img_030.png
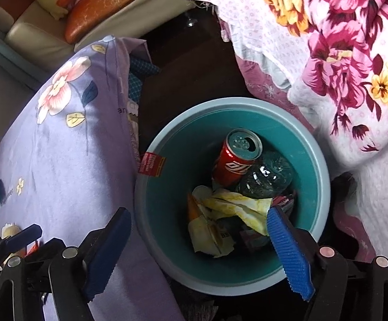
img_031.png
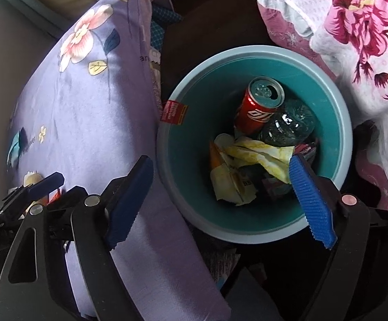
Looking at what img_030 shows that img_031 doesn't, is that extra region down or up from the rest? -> Up
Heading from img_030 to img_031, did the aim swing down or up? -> Down
